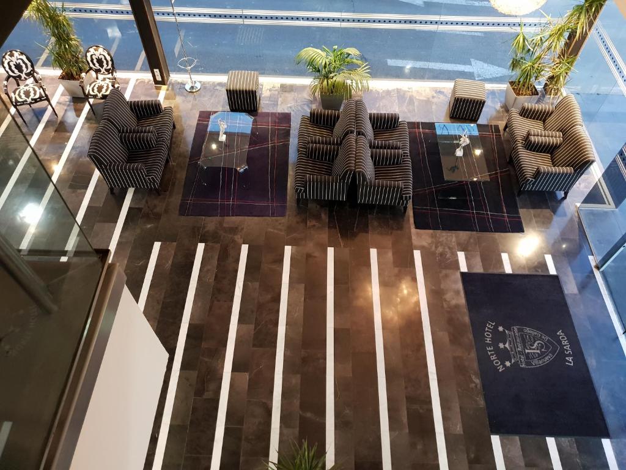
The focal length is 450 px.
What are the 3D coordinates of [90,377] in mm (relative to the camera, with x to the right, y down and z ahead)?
(-1529, 975, 3055)

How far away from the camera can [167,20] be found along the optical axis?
28.5ft

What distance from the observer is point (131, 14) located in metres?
8.71

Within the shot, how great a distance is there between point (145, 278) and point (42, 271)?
3904 mm

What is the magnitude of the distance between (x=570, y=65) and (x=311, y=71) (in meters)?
4.88

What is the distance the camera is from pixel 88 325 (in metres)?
3.09

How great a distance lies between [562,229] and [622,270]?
108 centimetres

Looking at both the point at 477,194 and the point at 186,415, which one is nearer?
the point at 186,415

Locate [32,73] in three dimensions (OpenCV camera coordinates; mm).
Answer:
(-5175, -2974, 8219)

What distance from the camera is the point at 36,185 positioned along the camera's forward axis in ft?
8.86

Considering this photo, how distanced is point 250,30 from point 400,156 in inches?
159

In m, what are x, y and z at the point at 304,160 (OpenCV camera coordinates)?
(-0.15, -1.23, 7.36)

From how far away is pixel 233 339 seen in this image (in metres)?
6.04

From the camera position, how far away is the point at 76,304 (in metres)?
3.00

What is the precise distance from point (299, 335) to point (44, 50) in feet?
26.2

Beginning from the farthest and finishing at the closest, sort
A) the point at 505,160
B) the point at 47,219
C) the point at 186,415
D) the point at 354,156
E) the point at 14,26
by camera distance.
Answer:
the point at 505,160 → the point at 354,156 → the point at 186,415 → the point at 14,26 → the point at 47,219

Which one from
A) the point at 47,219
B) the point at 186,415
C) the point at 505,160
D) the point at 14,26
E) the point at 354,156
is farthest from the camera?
the point at 505,160

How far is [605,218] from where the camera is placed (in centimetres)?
683

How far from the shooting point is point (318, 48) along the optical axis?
8.68 meters

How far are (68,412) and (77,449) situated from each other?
47 cm

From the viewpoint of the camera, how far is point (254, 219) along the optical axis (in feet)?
23.7

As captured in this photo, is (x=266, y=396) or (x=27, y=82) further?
(x=27, y=82)

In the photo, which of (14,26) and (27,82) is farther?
(27,82)
